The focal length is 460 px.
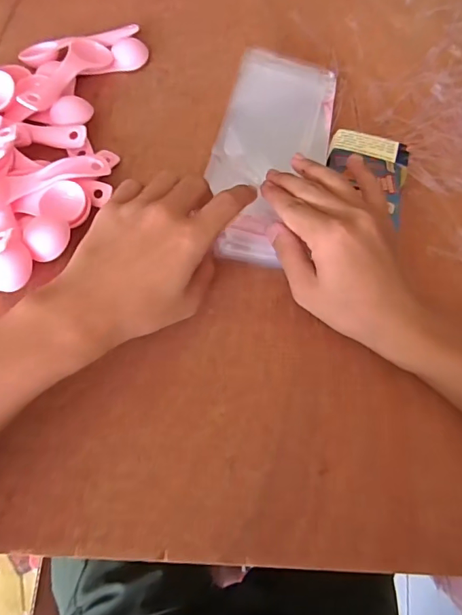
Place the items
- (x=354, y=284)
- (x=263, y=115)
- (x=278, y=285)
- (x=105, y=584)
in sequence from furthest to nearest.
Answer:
(x=105, y=584)
(x=263, y=115)
(x=278, y=285)
(x=354, y=284)

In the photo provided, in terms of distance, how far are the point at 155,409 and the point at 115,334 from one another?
0.072 meters

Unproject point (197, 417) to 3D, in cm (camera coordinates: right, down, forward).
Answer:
(-2.3, 7.7, 32.5)

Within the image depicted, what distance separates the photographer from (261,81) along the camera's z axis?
0.431m

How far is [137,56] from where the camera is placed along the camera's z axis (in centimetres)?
46.2

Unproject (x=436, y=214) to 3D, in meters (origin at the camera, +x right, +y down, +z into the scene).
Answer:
(0.179, -0.081, 0.386)

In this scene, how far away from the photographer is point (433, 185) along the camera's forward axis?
15.63 inches

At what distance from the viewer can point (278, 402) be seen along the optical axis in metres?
0.328

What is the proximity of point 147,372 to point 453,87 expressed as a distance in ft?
1.324

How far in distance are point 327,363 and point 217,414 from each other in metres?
0.088

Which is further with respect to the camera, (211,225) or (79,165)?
(79,165)

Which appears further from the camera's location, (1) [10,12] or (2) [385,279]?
(1) [10,12]

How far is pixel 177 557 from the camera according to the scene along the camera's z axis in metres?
0.294

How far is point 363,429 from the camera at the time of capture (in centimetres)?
31.6

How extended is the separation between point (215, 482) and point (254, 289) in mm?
144

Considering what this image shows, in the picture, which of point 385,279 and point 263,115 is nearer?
point 385,279

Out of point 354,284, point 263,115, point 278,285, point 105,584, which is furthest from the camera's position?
point 105,584

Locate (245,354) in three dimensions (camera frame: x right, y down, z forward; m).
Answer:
(0.012, 0.035, 0.342)

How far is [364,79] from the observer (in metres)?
0.452

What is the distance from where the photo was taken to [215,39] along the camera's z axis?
478mm

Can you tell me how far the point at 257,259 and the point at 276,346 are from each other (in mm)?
73

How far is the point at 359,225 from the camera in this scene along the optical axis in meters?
0.300
